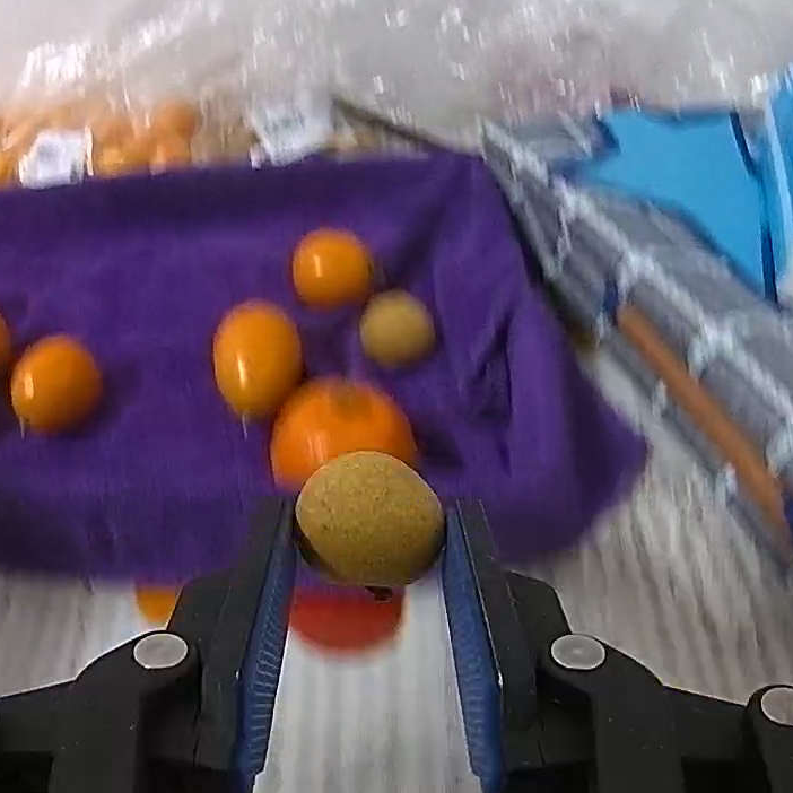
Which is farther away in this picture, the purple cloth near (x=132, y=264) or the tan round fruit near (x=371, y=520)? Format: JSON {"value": "purple cloth"}
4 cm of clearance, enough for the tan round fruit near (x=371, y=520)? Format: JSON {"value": true}
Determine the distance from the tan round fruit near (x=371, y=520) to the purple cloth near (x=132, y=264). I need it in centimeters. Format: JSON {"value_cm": 26.4}
